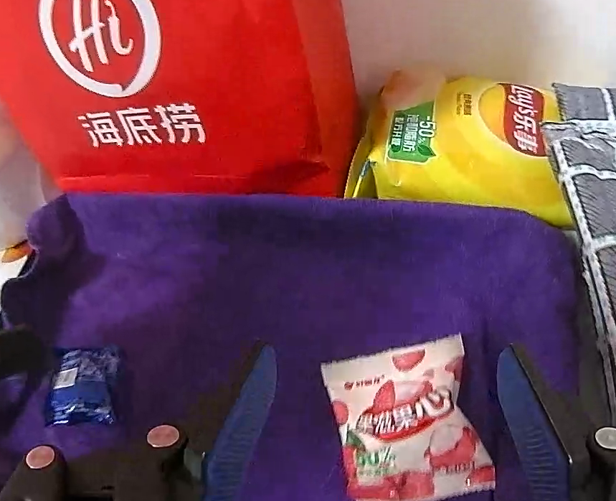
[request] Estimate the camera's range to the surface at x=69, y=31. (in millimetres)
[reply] 192 mm
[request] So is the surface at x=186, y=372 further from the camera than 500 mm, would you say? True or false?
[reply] False
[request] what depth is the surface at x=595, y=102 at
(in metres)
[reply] 0.219 m
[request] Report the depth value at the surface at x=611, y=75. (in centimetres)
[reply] 25.3 cm
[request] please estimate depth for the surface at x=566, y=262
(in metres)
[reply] 0.196 m
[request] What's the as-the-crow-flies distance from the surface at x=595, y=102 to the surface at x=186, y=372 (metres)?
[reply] 0.290 m
